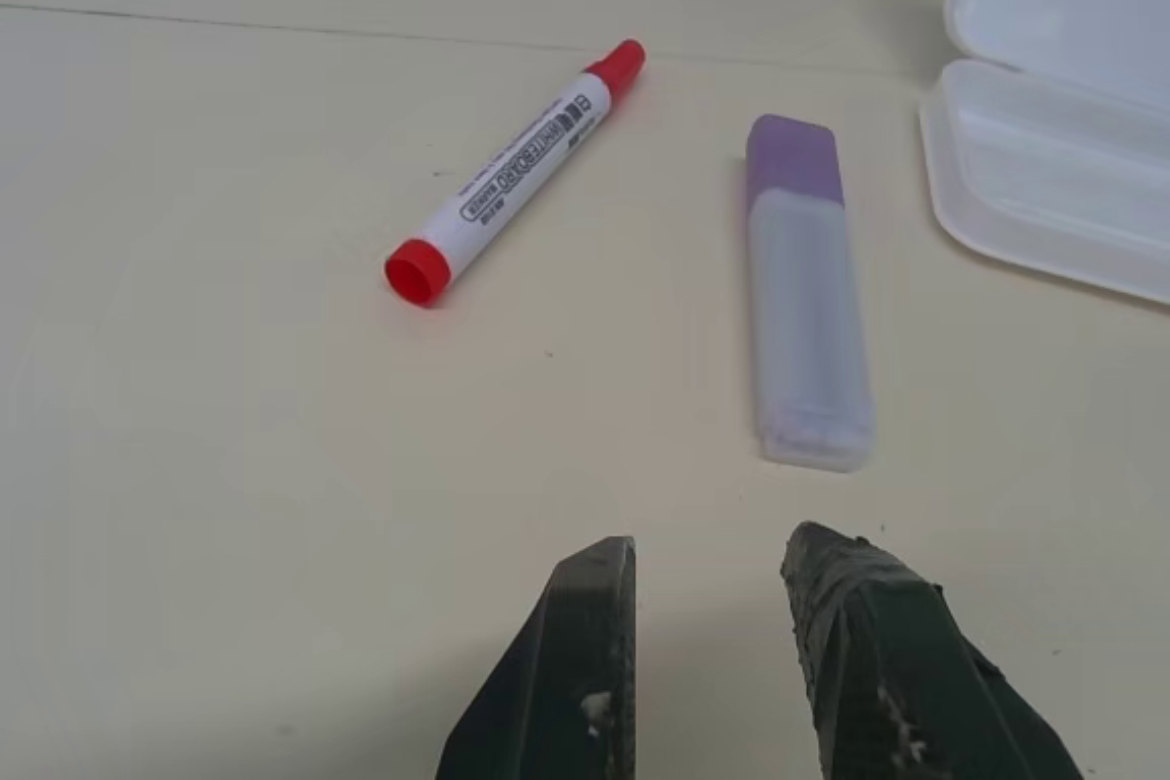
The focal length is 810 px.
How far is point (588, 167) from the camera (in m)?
0.23
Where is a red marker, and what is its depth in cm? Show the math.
Pixel: (510, 169)
Edges: (500, 151), (539, 189)
Apparent size = sqrt((539 - 500)^2 + (189 - 151)^2) = 54 px
Real size ≈ 1.4 cm
Depth = focal length * real size / apparent size = 810 * 1.4 / 54 = 21.0 cm
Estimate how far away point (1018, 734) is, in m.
0.06
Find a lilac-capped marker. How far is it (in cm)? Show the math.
Pixel: (807, 287)
Edges: (748, 296), (857, 290)
Apparent size = sqrt((857 - 748)^2 + (296 - 290)^2) = 109 px
Real size ≈ 2.8 cm
Depth = focal length * real size / apparent size = 810 * 2.8 / 109 = 20.8 cm
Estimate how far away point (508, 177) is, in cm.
20.4
